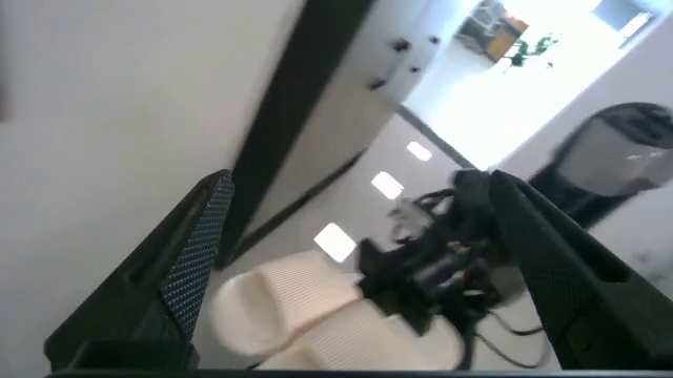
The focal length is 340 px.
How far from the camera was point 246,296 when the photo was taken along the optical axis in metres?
0.35

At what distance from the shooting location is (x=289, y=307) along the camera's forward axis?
0.33 metres

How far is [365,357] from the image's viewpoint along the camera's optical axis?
29.4cm

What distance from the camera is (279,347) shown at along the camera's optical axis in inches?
12.02

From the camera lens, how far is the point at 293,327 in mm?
310

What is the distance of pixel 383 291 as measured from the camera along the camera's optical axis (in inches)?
14.54

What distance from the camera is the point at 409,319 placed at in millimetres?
354

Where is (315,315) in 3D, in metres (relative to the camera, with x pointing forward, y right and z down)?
(0.324, -0.019, 0.115)

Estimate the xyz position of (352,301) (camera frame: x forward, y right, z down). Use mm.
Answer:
(348, 17, 109)

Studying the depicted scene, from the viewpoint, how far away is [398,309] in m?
0.36

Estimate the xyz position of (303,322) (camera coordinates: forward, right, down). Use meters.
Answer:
(0.315, -0.030, 0.118)

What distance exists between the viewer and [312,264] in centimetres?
38.2
